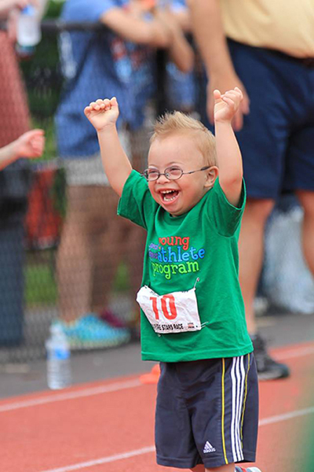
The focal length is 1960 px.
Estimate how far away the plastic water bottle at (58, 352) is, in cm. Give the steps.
Opposite edges: (56, 323), (60, 389)
Physical size ~ 36.6 cm
Size in pixels = sqrt((60 - 56)**2 + (389 - 323)**2) = 66 px
Depth = focal length * physical size / size in pixels = 1960 * 36.6 / 66 = 1086.9 cm
